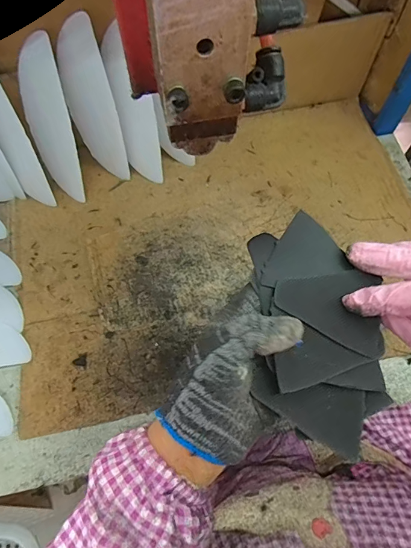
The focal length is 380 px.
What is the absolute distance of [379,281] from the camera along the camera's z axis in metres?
0.269

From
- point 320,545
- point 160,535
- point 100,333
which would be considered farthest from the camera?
point 100,333

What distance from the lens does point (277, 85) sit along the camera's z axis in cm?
18.0

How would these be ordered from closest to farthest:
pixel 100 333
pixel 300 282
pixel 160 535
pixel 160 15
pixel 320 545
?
pixel 160 15 → pixel 160 535 → pixel 300 282 → pixel 320 545 → pixel 100 333

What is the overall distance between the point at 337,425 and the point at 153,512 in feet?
0.413

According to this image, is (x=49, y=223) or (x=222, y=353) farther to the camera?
(x=49, y=223)

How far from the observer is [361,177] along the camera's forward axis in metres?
0.530

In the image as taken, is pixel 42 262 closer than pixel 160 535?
No

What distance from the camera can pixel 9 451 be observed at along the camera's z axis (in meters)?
0.416

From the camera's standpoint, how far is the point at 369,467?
0.393 meters

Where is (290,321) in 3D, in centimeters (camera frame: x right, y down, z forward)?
(5.2, 2.9, 23.5)

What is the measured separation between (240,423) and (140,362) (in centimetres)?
21.2

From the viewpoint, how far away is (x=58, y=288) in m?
0.481

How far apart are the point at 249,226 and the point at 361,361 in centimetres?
27.6

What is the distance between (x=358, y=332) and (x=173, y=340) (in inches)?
9.37

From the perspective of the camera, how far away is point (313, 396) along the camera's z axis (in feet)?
0.822

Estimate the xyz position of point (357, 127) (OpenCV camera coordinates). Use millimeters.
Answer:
(226, -218, 567)

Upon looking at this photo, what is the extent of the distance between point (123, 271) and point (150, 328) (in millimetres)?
82

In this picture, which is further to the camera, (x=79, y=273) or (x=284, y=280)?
(x=79, y=273)

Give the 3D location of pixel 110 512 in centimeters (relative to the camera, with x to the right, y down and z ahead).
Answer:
(-5.8, 14.7, 23.4)

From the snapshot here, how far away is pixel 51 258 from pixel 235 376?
1.157 ft

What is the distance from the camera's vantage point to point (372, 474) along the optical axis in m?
0.386

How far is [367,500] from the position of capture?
33.4cm
